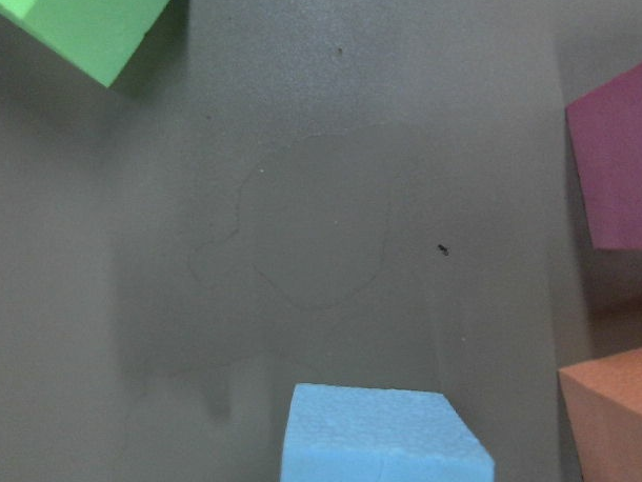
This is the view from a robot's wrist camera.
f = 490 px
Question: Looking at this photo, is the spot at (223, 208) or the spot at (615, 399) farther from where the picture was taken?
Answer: spot at (223, 208)

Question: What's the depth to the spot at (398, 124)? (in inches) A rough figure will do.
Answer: 8

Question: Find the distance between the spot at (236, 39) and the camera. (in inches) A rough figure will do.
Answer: 8

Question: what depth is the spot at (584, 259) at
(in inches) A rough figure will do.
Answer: 8

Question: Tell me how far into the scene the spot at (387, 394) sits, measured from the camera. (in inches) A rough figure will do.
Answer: 7

